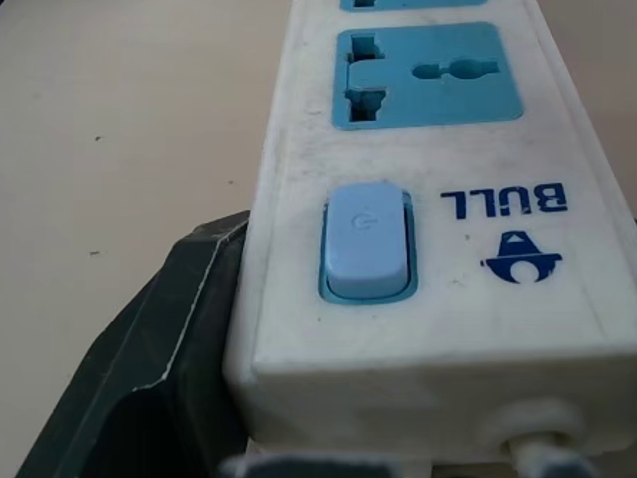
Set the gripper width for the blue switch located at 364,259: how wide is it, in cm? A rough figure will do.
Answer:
1 centimetre.
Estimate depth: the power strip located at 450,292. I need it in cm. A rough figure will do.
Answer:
7 centimetres.
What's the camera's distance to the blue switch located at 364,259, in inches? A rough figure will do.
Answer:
3 inches.
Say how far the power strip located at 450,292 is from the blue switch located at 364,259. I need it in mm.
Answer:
11 millimetres.
